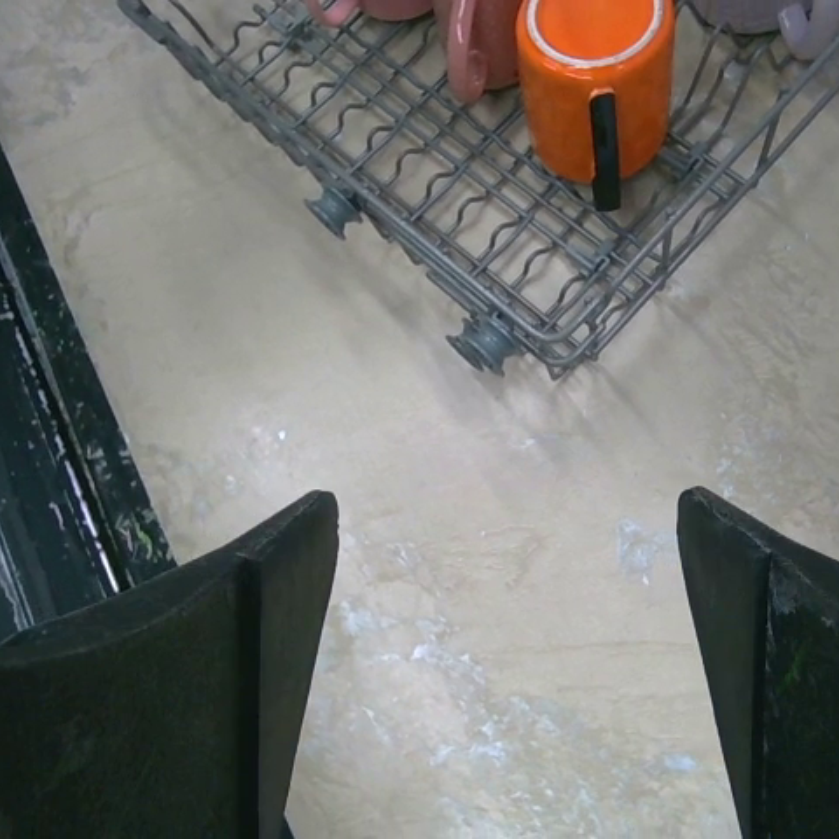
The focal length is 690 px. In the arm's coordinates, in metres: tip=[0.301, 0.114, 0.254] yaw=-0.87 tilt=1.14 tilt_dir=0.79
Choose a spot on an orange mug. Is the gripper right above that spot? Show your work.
Orange mug: at (595, 56)
Where the gripper would land: (589, 559)
Gap right in the picture ~ 0.017 m
Gap up in the picture ~ 0.243 m
Picture right, in the arm's axes = (cos(yaw), sin(yaw)) = (cos(-0.87), sin(-0.87)) = (0.645, -0.764)
Picture up, in the arm's axes = (-sin(yaw), cos(yaw)) = (0.764, 0.645)
Move = gap right * picture right + gap up * picture up = 0.017 * (0.645, -0.764) + 0.243 * (0.764, 0.645) = (0.197, 0.144) m
Target = tip + move = (0.301, 0.114) + (0.197, 0.144) = (0.498, 0.258) m
Length of the move = sqrt(0.197**2 + 0.144**2) = 0.244 m
Lined up (within 0.02 m)? 0.244 >= 0.02, so no
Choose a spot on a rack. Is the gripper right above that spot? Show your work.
Rack: at (547, 275)
Where the gripper would land: (589, 559)
Gap right in the picture ~ -0.021 m
Gap up in the picture ~ 0.172 m
Picture right, in the arm's axes = (cos(yaw), sin(yaw)) = (cos(-0.87), sin(-0.87)) = (0.645, -0.764)
Picture up, in the arm's axes = (-sin(yaw), cos(yaw)) = (0.764, 0.645)
Move = gap right * picture right + gap up * picture up = -0.021 * (0.645, -0.764) + 0.172 * (0.764, 0.645) = (0.118, 0.127) m
Target = tip + move = (0.301, 0.114) + (0.118, 0.127) = (0.419, 0.241) m
Length of the move = sqrt(0.118**2 + 0.127**2) = 0.173 m
Lined up (within 0.02 m)? 0.173 >= 0.02, so no
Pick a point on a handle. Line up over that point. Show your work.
Handle: at (602, 105)
Where the gripper would land: (589, 559)
Gap right in the picture ~ 0.019 m
Gap up in the picture ~ 0.222 m
Picture right, in the arm's axes = (cos(yaw), sin(yaw)) = (cos(-0.87), sin(-0.87)) = (0.645, -0.764)
Picture up, in the arm's axes = (-sin(yaw), cos(yaw)) = (0.764, 0.645)
Move = gap right * picture right + gap up * picture up = 0.019 * (0.645, -0.764) + 0.222 * (0.764, 0.645) = (0.182, 0.129) m
Target = tip + move = (0.301, 0.114) + (0.182, 0.129) = (0.483, 0.243) m
Length of the move = sqrt(0.182**2 + 0.129**2) = 0.223 m
Lined up before the move (within 0.02 m)? 0.223 >= 0.02, so no
